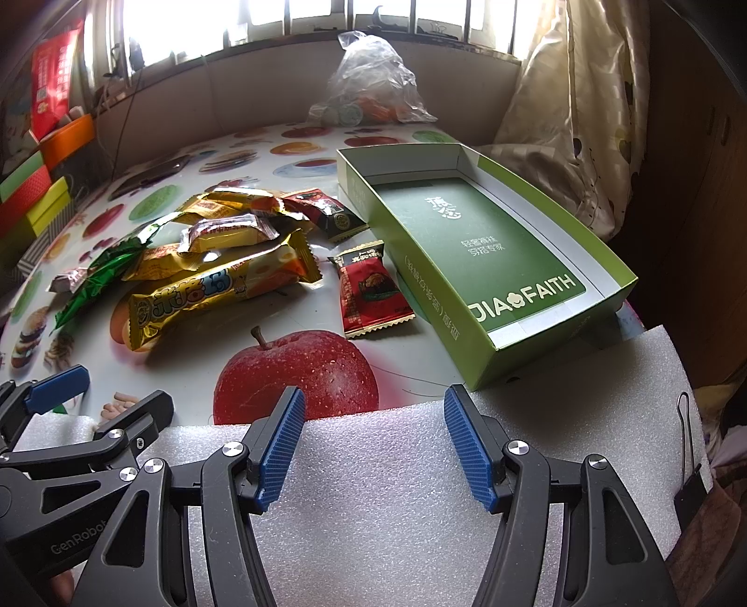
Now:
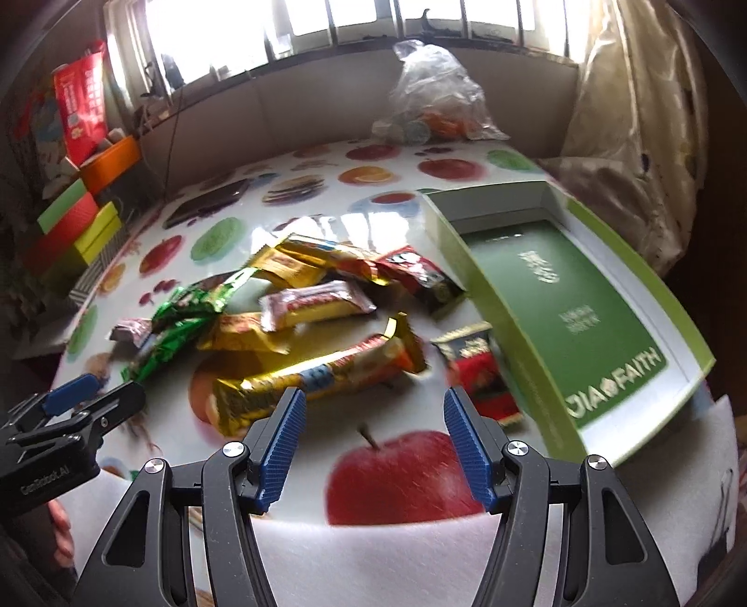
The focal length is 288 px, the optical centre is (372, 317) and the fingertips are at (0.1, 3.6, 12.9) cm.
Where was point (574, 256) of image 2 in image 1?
[484, 204]
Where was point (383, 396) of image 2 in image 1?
[278, 302]
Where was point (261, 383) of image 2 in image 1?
[168, 289]
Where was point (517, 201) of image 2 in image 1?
[430, 162]
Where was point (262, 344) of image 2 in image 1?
[176, 266]
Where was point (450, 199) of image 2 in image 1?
[360, 154]
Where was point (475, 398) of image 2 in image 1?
[364, 298]
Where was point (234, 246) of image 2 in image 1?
[168, 205]
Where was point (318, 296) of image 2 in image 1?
[229, 224]
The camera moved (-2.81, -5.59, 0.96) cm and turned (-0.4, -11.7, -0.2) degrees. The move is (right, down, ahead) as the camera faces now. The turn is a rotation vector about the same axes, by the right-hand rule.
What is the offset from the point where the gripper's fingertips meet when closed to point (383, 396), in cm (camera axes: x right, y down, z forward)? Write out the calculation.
In image 1: (278, 302)
Lens distortion: small
Corrected for the turn = (278, 302) rotated by (0.4, 11.7, 0.2) degrees = (340, 300)
Shift in y = 300 − 396 = -96 px
Pixels from centre = 300 − 317 = -17 px
Depth = (focal length × move down − pixels from centre × move ahead) ÷ shift = (288 × (-5.59) − (-17) × 0.96) ÷ (-96) = (-1609.92 − (-16.32)) ÷ (-96) = -1593.6 ÷ (-96) = 16.6 cm
Right of the camera ≈ 0.7 cm
Down from the camera ≈ 4.7 cm
Offset = (right, down, depth) − fingertips = (0.7, 4.7, 16.6) − (0.1, 3.6, 12.9) = (0.6, 1.1, 3.7) cm
If I closed now, would that point be between the fingertips? no
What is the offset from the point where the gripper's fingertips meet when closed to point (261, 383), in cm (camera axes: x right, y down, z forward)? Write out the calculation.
In image 1: (168, 289)
Lens distortion: too large to triangulate
Depth ≈ 15.2 cm
Right of the camera ≈ -6.3 cm
Down from the camera ≈ 3.7 cm
Offset = (right, down, depth) − fingertips = (-6.3, 3.7, 15.2) − (0.1, 3.6, 12.9) = (-6.4, 0.1, 2.3) cm
If I closed now, would that point be between the fingertips? no
